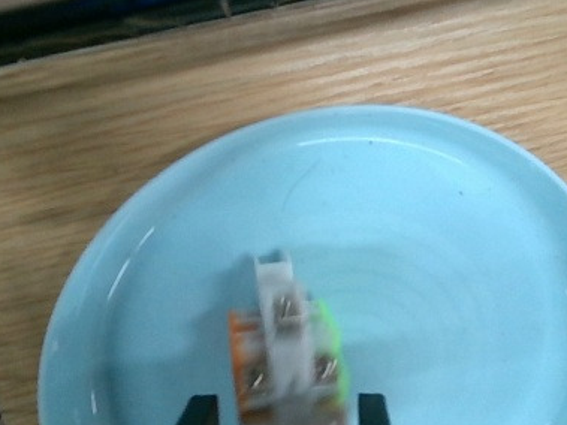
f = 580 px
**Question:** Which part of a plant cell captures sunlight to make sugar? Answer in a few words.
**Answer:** The chloroplast

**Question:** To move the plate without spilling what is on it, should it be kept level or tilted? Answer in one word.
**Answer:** Level

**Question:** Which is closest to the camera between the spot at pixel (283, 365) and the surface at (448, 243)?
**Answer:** The spot at pixel (283, 365)

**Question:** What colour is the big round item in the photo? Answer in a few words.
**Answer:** Light blue

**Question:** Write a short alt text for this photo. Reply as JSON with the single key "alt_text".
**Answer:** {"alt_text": "A small blurry object with white, orange and green parts on a round plate, on a wood-grain surface"}

